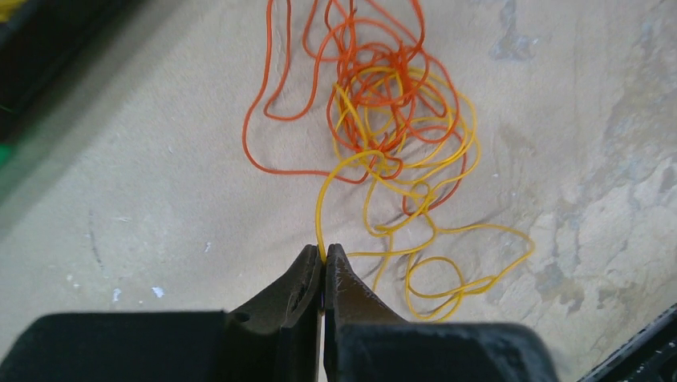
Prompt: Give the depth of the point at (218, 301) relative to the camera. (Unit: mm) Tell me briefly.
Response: Close to 204 mm.

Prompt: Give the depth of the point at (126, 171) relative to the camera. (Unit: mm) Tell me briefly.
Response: Close to 190 mm.

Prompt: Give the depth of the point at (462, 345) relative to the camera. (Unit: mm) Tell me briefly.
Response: Close to 31 mm.

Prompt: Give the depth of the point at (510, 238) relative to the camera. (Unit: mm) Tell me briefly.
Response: Close to 239 mm.

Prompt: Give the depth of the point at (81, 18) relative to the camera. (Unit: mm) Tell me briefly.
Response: Close to 150 mm.

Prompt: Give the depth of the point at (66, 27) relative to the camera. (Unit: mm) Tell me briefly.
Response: Close to 148 mm.

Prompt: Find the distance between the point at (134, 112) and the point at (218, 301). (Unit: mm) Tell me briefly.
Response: About 117 mm.

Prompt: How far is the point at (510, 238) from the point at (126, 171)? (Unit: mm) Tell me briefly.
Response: Straight line: 246 mm.

